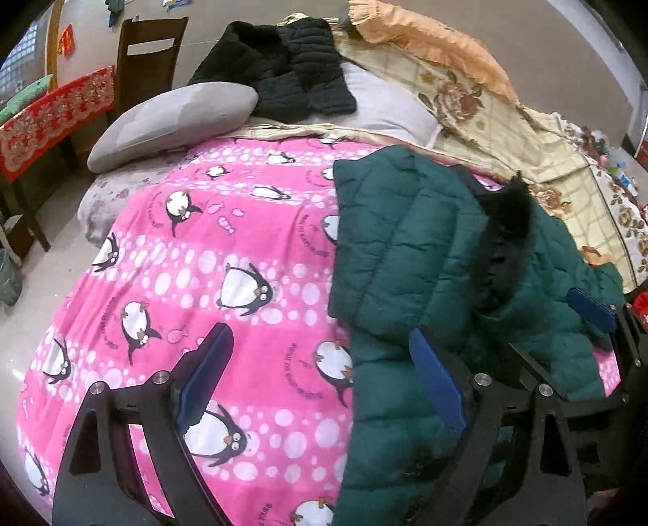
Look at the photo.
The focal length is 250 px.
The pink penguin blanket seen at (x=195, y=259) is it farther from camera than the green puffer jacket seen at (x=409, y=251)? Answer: Yes
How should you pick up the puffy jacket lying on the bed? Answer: Pinch a thick fold of the jacket firmly and lift slowly, so you don't drag the bedding underneath along with it.
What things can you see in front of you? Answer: Green jacket, black padded garment, pink penguin bedding, grey pillow, wooden chair, red-covered table
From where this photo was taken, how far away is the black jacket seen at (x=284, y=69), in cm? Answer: 52.8 centimeters
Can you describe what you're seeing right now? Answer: My two black grippers with blue pads are over a bed covered in bright patterned bedding, with padded jackets and a pillow on it, and a chair and a red-covered table in the background.
